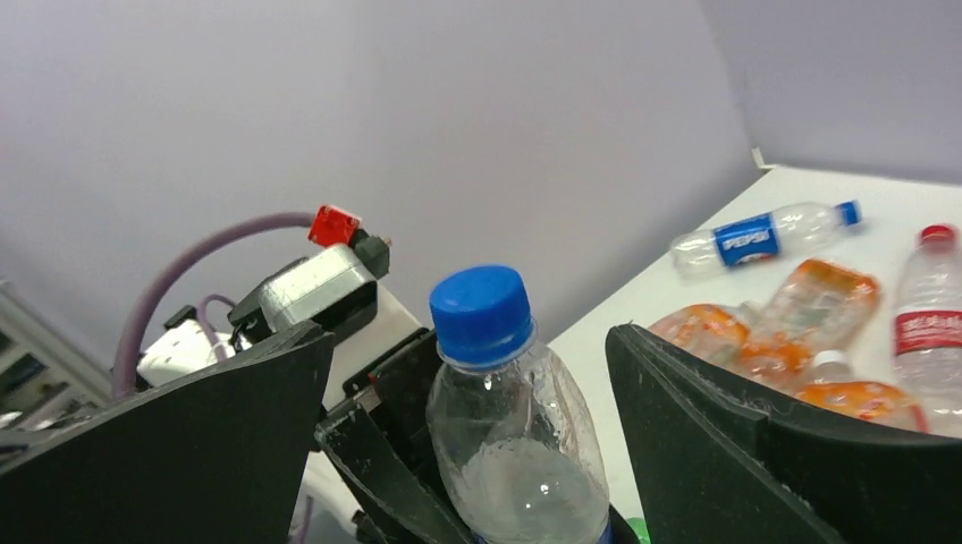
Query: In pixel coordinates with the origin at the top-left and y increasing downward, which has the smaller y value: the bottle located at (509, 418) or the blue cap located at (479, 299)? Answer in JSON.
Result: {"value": "the blue cap"}
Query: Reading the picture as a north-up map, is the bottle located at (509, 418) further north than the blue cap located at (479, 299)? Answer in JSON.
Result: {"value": "no"}
